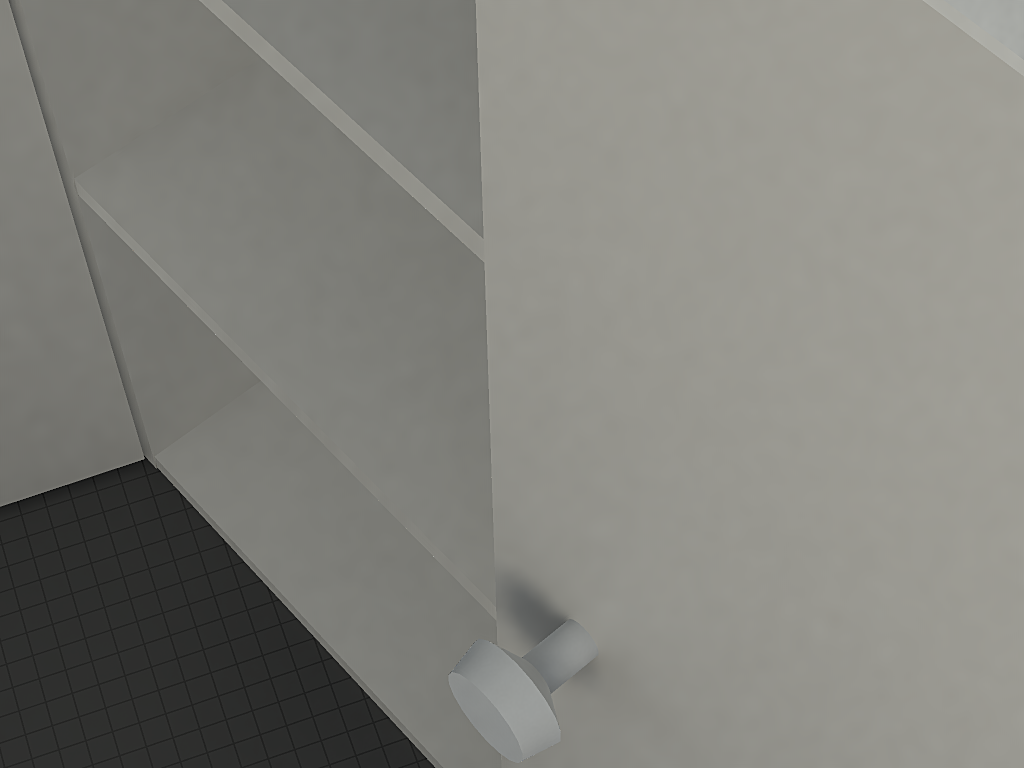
### Of the two, the spot at (198, 347) and the spot at (895, 226), which one is farther back?
the spot at (198, 347)

### Find the depth of the spot at (246, 426). In inches, please.
roughly 30.4 inches

### What distance is the spot at (45, 228) from the camera at, in inches?
roughly 25.6 inches

